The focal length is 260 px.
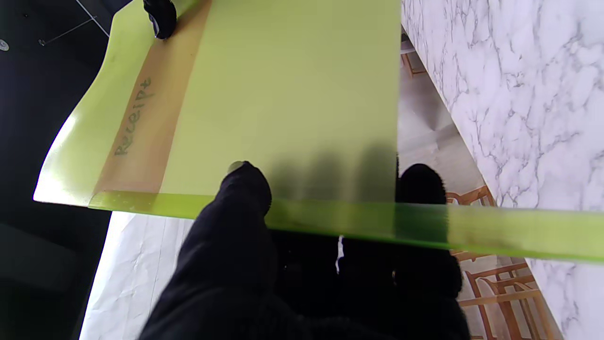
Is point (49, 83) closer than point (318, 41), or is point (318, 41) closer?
point (318, 41)

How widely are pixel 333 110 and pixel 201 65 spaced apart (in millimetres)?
113

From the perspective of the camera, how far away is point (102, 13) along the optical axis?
8.303 ft

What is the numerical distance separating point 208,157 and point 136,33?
0.561ft

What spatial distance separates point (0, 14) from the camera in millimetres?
2142

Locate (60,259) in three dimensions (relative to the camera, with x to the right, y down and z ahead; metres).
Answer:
(-1.989, 0.658, 2.139)

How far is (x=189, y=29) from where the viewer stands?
0.209m

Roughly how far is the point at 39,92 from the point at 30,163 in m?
0.694

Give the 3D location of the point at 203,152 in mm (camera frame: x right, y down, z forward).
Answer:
(-60, -18, 165)

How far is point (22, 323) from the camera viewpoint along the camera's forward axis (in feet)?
6.539

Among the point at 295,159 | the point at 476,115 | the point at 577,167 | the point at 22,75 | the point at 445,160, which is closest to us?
the point at 295,159

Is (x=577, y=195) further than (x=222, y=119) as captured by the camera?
Yes

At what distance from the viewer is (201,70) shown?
0.612 feet

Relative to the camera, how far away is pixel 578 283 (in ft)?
0.898

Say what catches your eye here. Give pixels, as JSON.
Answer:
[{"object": "band", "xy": [142, 118]}]

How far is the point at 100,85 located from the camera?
0.234 meters

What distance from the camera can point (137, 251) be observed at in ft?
2.555

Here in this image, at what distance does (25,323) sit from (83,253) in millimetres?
621
